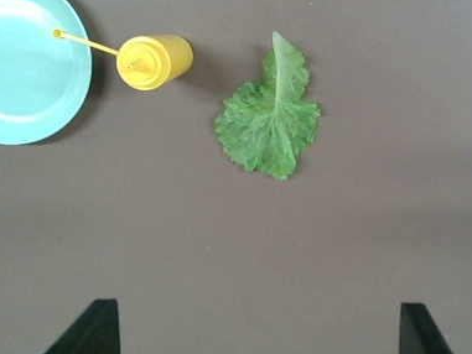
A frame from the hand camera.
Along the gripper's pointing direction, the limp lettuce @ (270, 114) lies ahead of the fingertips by 41 centimetres.
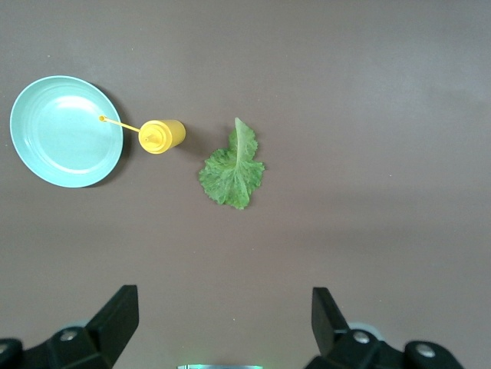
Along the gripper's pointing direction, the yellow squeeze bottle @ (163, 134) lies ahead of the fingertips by 27 centimetres.
